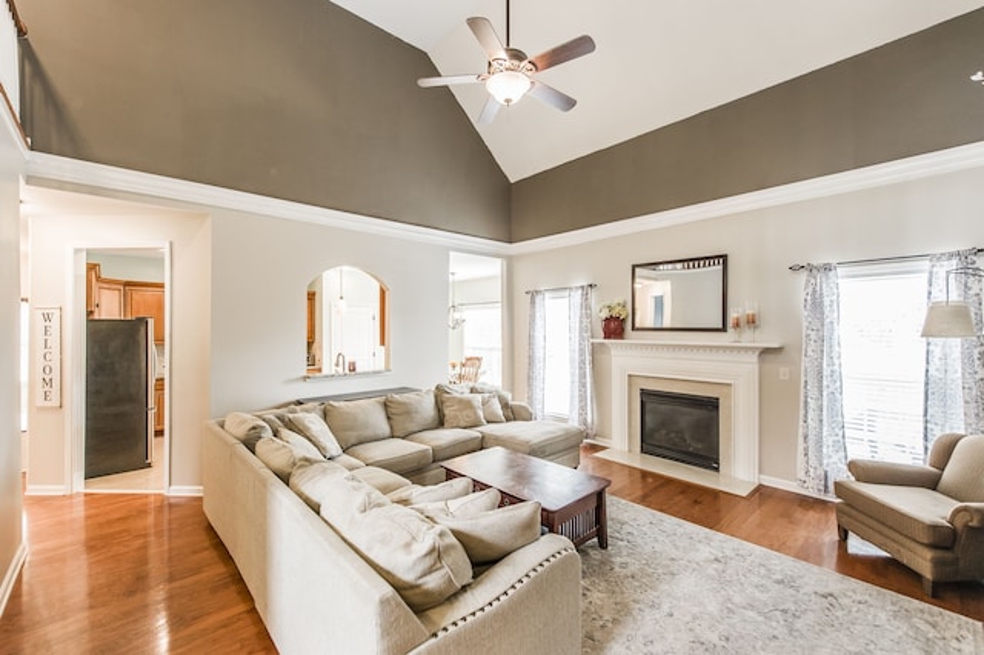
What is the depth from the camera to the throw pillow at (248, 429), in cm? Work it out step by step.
Edge pixels: (223, 420), (273, 435)
Real size parallel to the image plane ≈ 36.6 cm
Apparent size = sqrt((273 - 223)^2 + (435 - 420)^2) = 52 px
Focal length ≈ 420 px
Distance = focal length * real size / apparent size = 420 * 36.6 / 52 = 295.6 cm
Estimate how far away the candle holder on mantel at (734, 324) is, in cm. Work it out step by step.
Edge pixels: (736, 311), (735, 342)
Real size parallel to the image plane ≈ 33.5 cm
Apparent size = sqrt((736 - 735)^2 + (342 - 311)^2) = 31 px
Distance = focal length * real size / apparent size = 420 * 33.5 / 31 = 453.9 cm
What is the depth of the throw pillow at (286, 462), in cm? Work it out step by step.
Edge pixels: (254, 447), (317, 459)
Real size parallel to the image plane ≈ 37.5 cm
Apparent size = sqrt((317 - 254)^2 + (459 - 447)^2) = 64 px
Distance = focal length * real size / apparent size = 420 * 37.5 / 64 = 246.1 cm
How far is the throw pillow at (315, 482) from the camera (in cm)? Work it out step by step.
Edge pixels: (338, 463), (304, 502)
Real size parallel to the image plane ≈ 25.4 cm
Apparent size = sqrt((338 - 304)^2 + (502 - 463)^2) = 52 px
Distance = focal length * real size / apparent size = 420 * 25.4 / 52 = 205.2 cm
